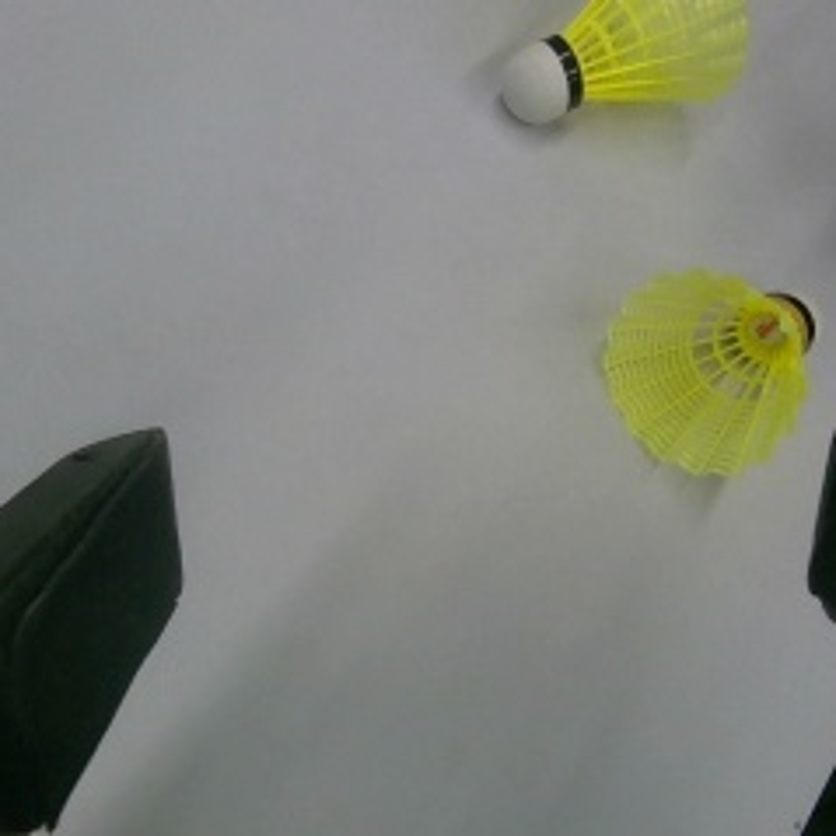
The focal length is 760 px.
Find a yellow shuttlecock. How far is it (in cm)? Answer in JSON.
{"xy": [711, 341], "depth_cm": 26.1}
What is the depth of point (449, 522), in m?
0.229
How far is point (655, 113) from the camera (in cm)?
30.6
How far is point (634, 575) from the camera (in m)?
0.242
